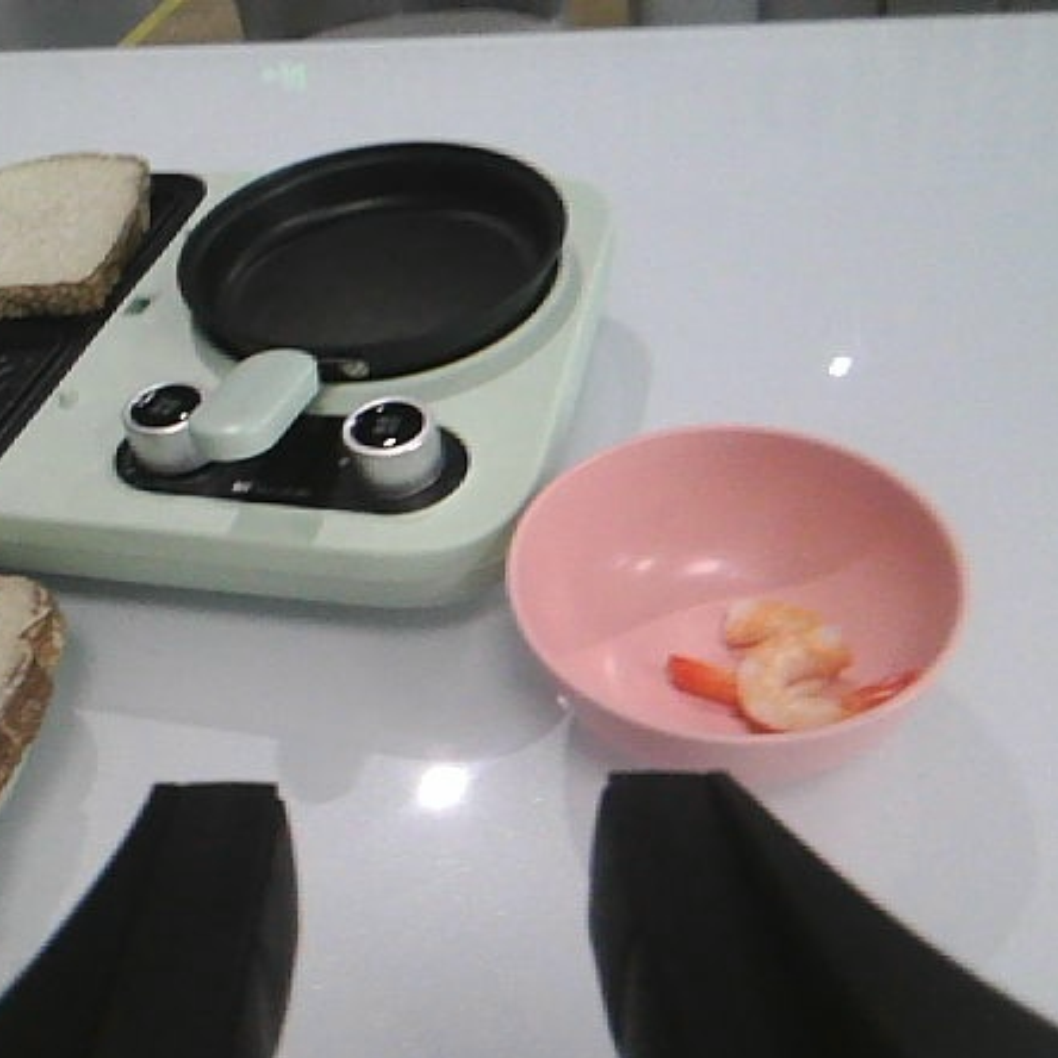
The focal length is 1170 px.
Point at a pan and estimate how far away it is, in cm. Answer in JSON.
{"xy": [387, 260], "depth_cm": 51.7}
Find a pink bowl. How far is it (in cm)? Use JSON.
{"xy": [685, 523], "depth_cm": 40.4}
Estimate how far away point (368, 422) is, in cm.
40.0
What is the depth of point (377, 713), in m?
0.408
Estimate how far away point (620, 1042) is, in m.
0.106
